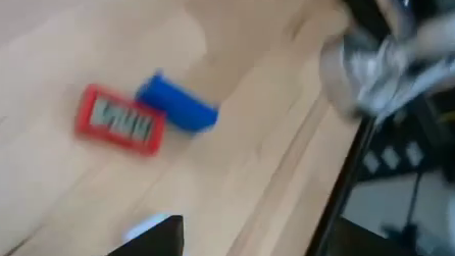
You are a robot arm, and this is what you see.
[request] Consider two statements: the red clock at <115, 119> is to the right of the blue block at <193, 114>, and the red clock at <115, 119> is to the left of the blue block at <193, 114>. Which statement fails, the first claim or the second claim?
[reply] The first claim.
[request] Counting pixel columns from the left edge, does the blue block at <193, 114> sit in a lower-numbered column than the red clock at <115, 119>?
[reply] No.
